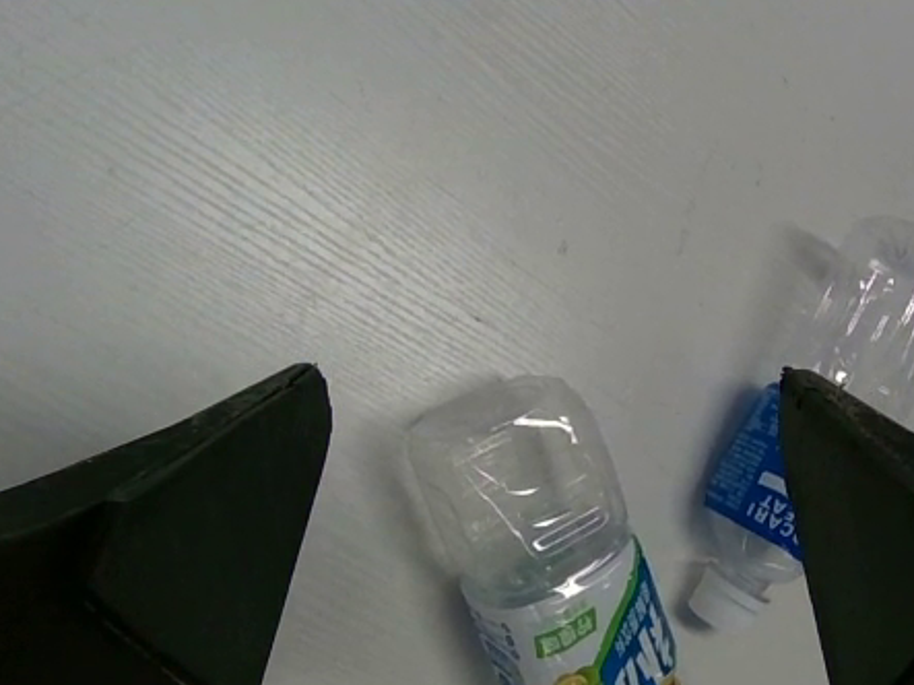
1. What forward distance along the tool axis separates the fingertips from the bottle located at (508, 461)? (Unit: cm) No need to be exact.
5
2. what sideways move puts the gripper in line with the bottle located at (508, 461)? (Unit: cm) No need to be exact.
left: 2
3. Along the approach direction, how far is the blue label located at (747, 487) past the fingertips? (Unit: cm) No need to be exact.
8
4. If I'm looking through this camera, how far away is the green-and-white label located at (586, 659)? (Unit: cm) No need to be exact.
29
5. hmm, the blue label located at (747, 487)... left of my hand or right?
right
